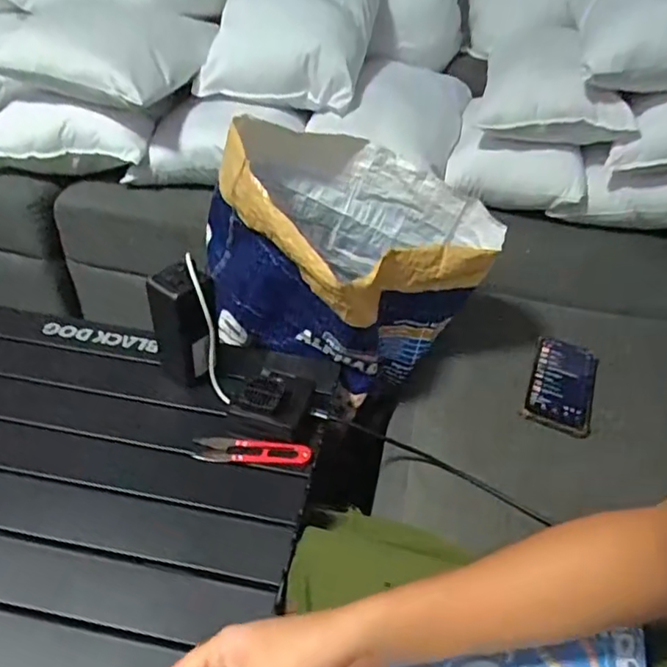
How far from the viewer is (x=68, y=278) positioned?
123.0 centimetres

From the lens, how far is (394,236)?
0.805m

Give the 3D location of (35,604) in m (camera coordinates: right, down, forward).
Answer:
(-0.242, 0.220, 0.478)

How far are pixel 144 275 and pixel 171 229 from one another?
145 millimetres

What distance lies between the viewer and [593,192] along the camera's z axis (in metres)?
1.032

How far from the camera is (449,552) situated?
567mm

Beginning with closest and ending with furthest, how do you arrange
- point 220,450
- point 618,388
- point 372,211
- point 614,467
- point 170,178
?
point 220,450 → point 614,467 → point 372,211 → point 618,388 → point 170,178

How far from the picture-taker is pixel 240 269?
2.298 feet

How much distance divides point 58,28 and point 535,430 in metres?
1.002

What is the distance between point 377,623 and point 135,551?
0.823 ft

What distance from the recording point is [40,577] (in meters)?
0.492

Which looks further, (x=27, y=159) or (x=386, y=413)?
(x=27, y=159)

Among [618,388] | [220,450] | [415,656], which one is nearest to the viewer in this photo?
[415,656]

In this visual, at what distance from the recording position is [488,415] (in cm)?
70.2

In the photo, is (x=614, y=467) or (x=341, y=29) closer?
(x=614, y=467)

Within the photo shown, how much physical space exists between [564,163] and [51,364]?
93.2 centimetres

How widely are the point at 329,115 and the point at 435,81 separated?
0.284 metres

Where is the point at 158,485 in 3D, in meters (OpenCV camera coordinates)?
(-0.167, 0.146, 0.561)

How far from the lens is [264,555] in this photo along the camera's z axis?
20.25 inches

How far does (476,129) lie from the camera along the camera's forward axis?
102.1cm

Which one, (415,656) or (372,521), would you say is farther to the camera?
(372,521)

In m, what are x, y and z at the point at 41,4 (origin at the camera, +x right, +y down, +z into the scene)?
(-0.613, -0.691, 1.234)

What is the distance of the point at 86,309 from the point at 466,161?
0.837m
